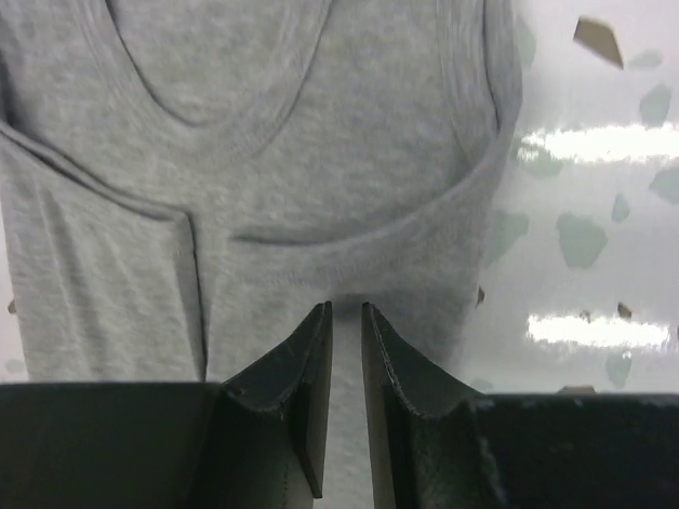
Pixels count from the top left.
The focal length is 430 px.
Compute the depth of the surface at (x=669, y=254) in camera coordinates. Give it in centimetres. around 13.1 cm
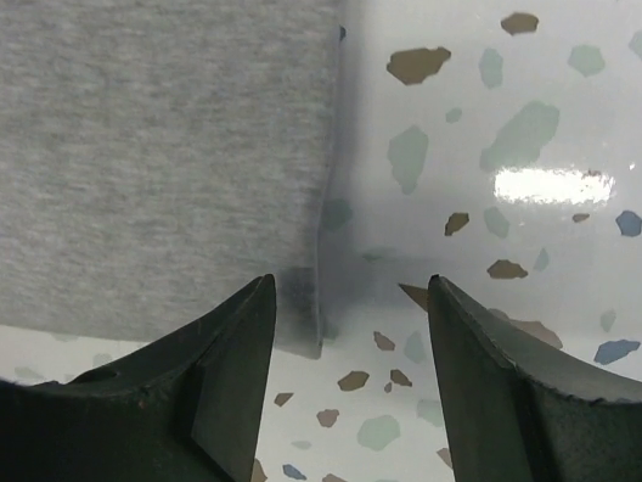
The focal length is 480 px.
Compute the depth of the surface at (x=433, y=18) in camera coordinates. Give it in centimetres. around 13.9 cm
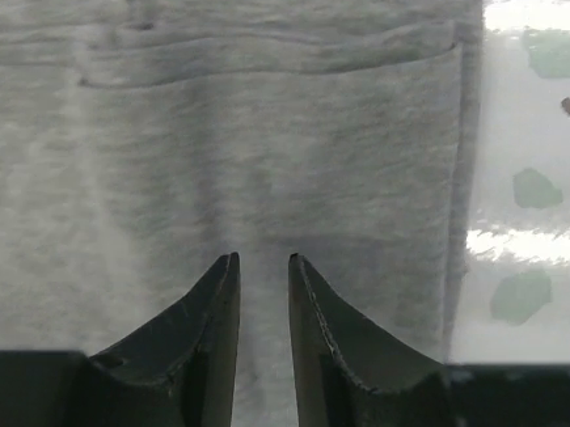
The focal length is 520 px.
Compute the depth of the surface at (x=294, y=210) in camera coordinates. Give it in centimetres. around 16.2 cm
